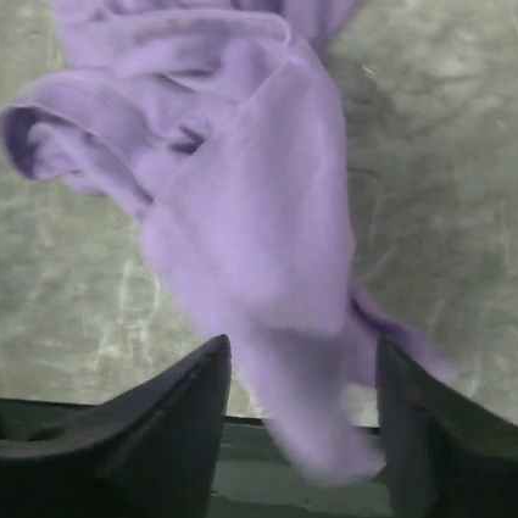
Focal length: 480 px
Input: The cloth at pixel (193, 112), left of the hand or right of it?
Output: left
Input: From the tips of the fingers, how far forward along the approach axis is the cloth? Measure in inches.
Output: 6.8
